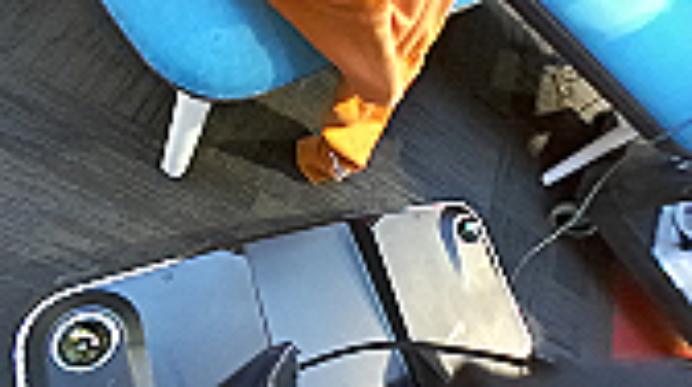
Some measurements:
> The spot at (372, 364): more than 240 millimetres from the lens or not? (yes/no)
yes
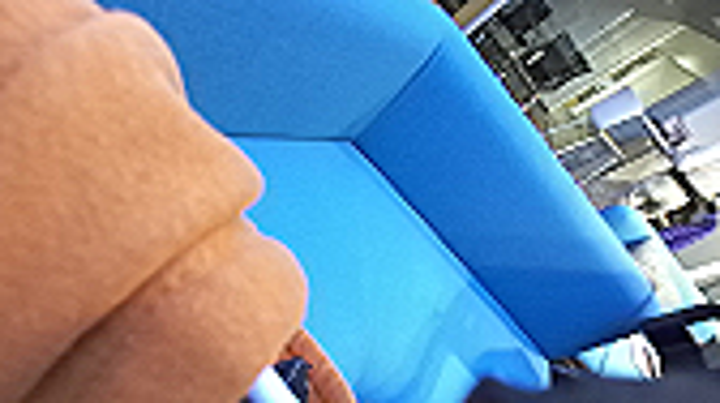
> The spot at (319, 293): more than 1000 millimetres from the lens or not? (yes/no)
no
